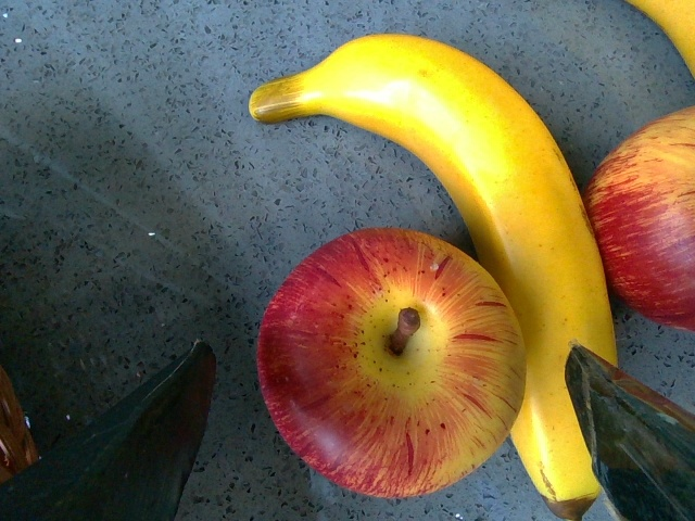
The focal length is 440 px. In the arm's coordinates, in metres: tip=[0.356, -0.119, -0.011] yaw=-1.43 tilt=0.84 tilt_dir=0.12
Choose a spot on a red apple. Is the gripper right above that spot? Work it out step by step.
Red apple: at (392, 357)
Spot straight below the gripper: (382, 359)
Error right in the image ≈ 0.003 m
Error up in the image ≈ 0.001 m
Image right, in the arm's axes = (cos(yaw), sin(yaw)) = (cos(-1.43), sin(-1.43)) = (0.140, -0.990)
Image up, in the arm's axes = (-sin(yaw), cos(yaw)) = (0.990, 0.140)
Move = error right × image right + error up × image up = 0.003 × (0.140, -0.990) + 0.001 × (0.990, 0.140) = (0.001, -0.003) m
Goal = tip + move = (0.356, -0.119) + (0.001, -0.003) = (0.357, -0.122) m
Distance to move = √(0.001² + (-0.003)²) = 0.003 m
Lined up (within 0.02 m)? 0.003 < 0.02, so yes
